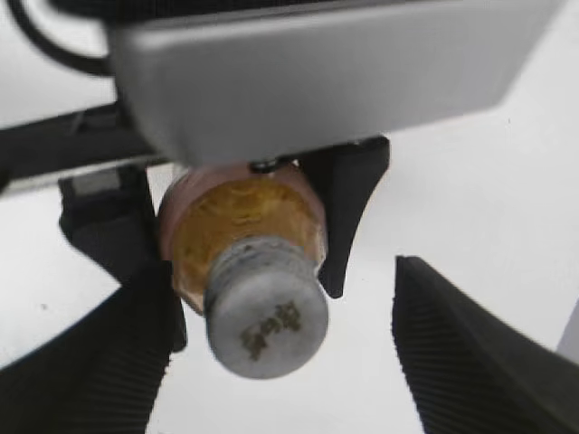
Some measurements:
point 547,95 distance from lens - 37.0 cm
the cap seen at 264,318 distance from lens - 10.3 cm
point 463,320 distance from lens - 8.6 cm
point 428,233 distance from lens - 37.5 cm
point 547,42 distance from lens - 35.6 cm
point 203,195 distance from lens - 13.3 cm
depth to point 361,350 - 38.6 cm
viewer distance to point 482,262 - 39.7 cm
